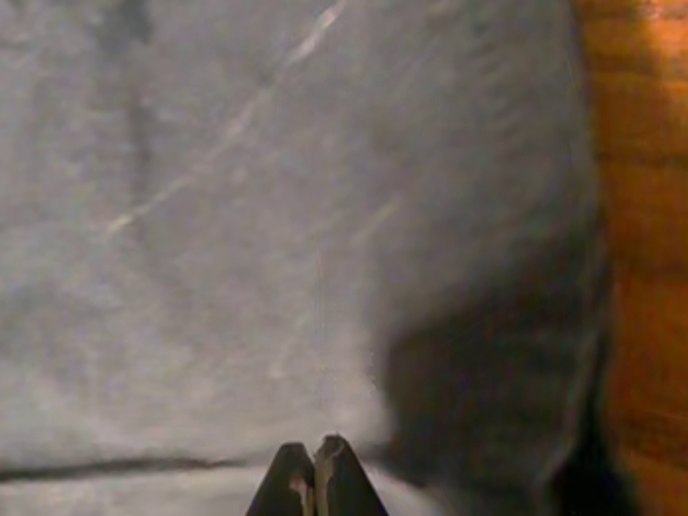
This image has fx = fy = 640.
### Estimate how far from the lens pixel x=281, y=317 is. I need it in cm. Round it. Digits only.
12

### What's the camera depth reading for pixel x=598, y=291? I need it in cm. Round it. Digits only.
10

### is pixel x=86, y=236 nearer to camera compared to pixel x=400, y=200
no

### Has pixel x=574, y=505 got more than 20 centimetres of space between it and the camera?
no

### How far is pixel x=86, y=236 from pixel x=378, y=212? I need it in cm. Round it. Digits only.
7

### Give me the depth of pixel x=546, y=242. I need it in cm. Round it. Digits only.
10

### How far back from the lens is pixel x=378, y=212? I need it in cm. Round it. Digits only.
11

